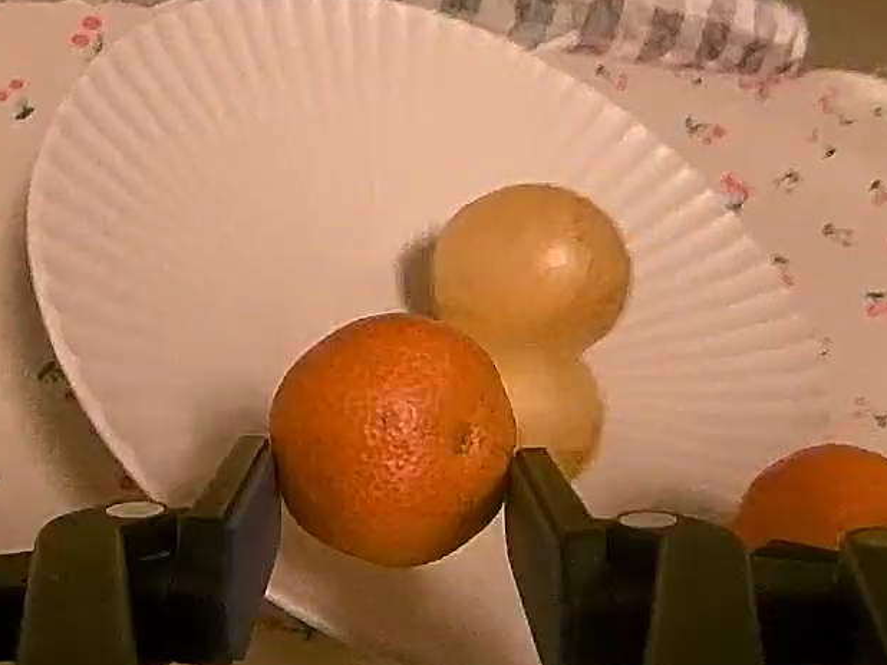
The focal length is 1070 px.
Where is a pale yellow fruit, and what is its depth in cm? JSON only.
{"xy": [530, 266], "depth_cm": 25.7}
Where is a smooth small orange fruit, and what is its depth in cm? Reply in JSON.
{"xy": [393, 428], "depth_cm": 14.2}
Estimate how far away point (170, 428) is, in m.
0.21
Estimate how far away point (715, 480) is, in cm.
25.4
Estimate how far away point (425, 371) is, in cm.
14.8
